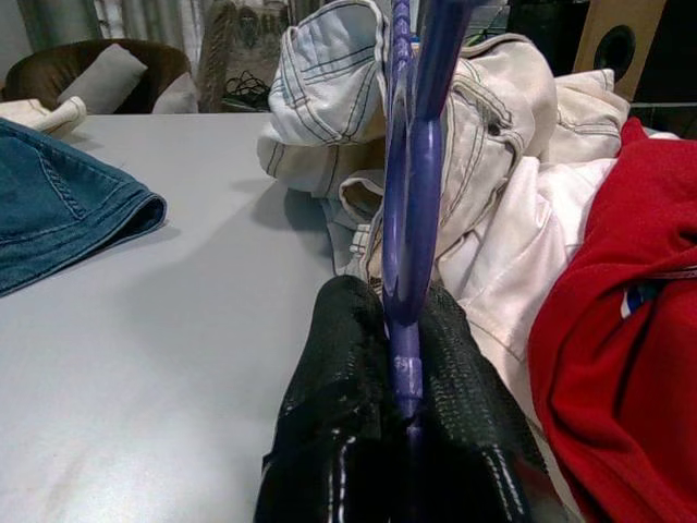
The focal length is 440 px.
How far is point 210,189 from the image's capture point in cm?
42.1

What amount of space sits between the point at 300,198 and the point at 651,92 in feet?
2.704

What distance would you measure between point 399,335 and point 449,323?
0.011 m

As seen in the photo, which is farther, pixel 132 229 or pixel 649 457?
pixel 132 229

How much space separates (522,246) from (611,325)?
5.6cm

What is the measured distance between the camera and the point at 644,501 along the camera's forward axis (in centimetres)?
13.0

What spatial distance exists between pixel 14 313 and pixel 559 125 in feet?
1.281

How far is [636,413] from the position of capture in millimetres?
158

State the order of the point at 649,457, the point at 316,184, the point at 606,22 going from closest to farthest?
the point at 649,457 → the point at 316,184 → the point at 606,22

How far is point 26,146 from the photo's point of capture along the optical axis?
12.97 inches

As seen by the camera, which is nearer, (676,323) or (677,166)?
(676,323)

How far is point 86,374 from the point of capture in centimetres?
21.3

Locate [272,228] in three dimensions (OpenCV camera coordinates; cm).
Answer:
(-6.1, -2.5, 35.2)

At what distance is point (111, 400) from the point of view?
200 millimetres

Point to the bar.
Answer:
(401, 217)

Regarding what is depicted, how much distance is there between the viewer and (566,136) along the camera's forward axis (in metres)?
0.335

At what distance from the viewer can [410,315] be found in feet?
0.224

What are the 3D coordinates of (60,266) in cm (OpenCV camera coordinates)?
(-19.3, 0.5, 29.2)
